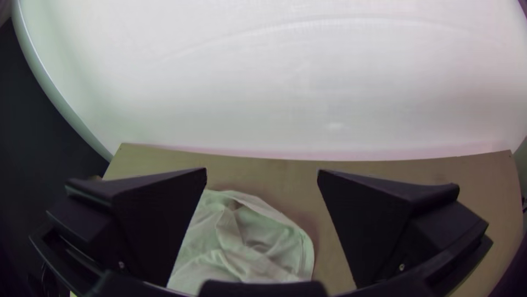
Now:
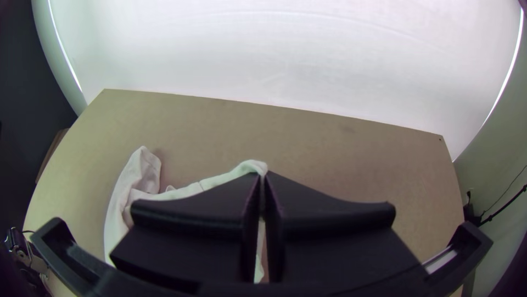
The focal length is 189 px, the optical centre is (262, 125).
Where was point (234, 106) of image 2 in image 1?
[300, 171]
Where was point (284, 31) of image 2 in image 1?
[369, 62]
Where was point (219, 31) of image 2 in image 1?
[261, 70]
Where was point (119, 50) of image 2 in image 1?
[124, 104]
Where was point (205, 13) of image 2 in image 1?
[231, 45]
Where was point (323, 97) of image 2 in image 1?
[409, 140]
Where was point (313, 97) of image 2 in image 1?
[398, 141]
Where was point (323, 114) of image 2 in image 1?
[411, 162]
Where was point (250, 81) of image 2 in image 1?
[317, 134]
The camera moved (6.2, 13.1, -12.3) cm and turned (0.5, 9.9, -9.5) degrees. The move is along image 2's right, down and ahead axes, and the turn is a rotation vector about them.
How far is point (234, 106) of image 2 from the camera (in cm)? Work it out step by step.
Match in image 1: (300, 171)
Lens distortion: small
Corrected for the turn = (300, 171) rotated by (-0.5, -9.9, 9.5) degrees = (259, 175)
Disparity in y = 175 − 106 = 69 px
Pixels from centre = 175 − 125 = 50 px
Depth = (focal length × move down − pixels from centre × move ahead) / disparity = (189 × 13.1 − 50 × (-12.3)) / 69 = (2475.9 − (-615)) / 69 = 3090.9 / 69 = 44.8 cm
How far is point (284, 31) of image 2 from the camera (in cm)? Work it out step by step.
Match in image 1: (369, 62)
Lens distortion: too large to triangulate
Depth by eye ≈ 33.8 cm
